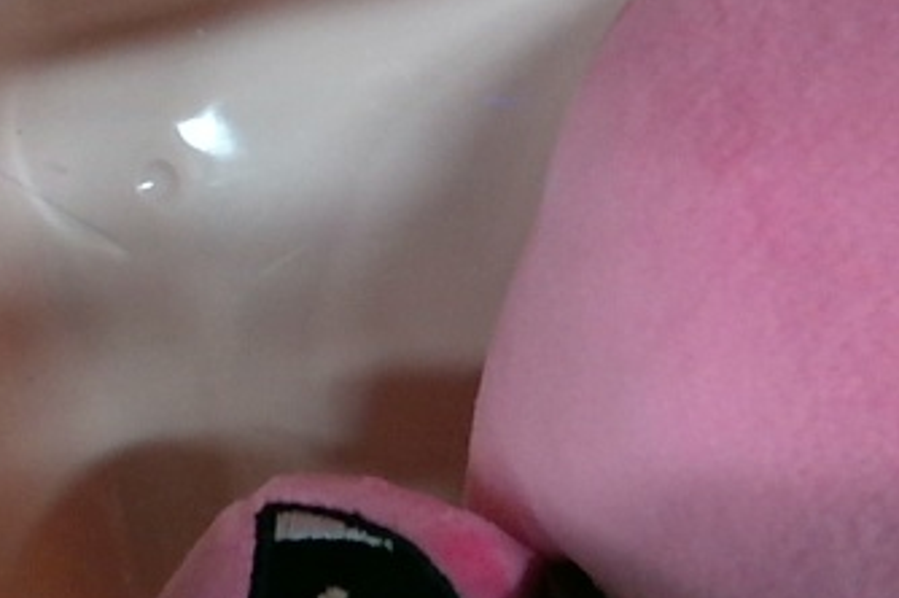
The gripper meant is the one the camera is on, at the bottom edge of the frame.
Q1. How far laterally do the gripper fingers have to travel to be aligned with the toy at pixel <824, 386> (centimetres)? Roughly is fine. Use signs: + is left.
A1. -7

